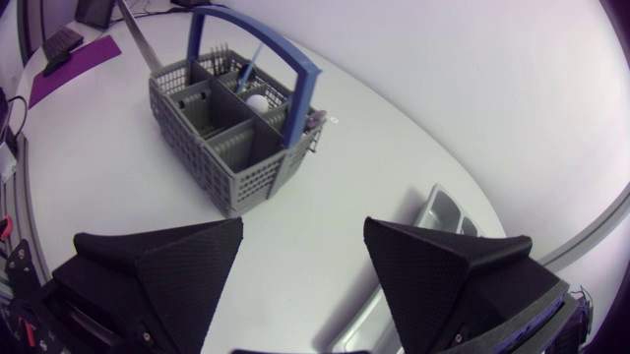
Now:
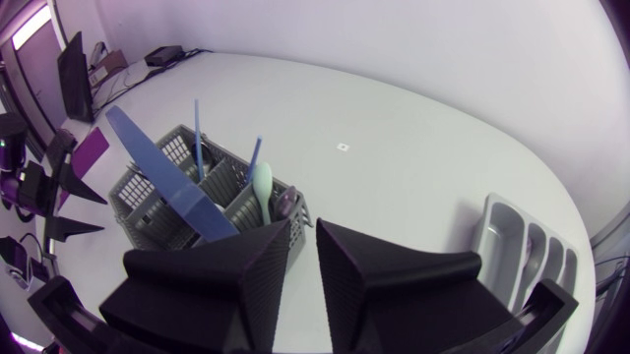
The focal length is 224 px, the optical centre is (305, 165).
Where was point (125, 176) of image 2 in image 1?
[170, 66]
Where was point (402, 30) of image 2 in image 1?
[403, 57]
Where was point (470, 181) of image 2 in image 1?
[421, 178]
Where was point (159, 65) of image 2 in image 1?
[184, 5]
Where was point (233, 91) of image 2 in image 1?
[252, 51]
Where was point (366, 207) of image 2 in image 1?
[343, 164]
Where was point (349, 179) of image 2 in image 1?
[334, 142]
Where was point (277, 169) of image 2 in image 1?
hidden
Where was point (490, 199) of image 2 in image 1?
[436, 187]
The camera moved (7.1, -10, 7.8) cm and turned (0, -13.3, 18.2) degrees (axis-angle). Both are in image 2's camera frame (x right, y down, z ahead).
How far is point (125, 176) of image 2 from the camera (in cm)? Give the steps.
Match in image 1: (170, 66)
Lens distortion: too large to triangulate
Depth ~ 22.8 cm
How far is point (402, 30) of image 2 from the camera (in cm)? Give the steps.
Match in image 1: (403, 57)
Lens distortion: too large to triangulate
Depth ~ 41.6 cm
